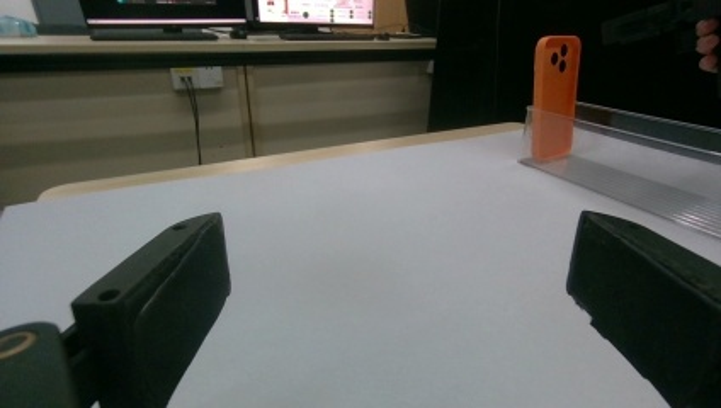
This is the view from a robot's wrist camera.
[request] In this image, is the spot at [551, 368] over 4 in away from the camera? Answer yes or no.
[reply] Yes.
[request] Checking: how far is the spot at [691, 339] from my camera right now?
[reply] 2.4 in.
[request] The spot at [196, 157] closer than the spot at [150, 206]? Answer yes or no.
[reply] No.
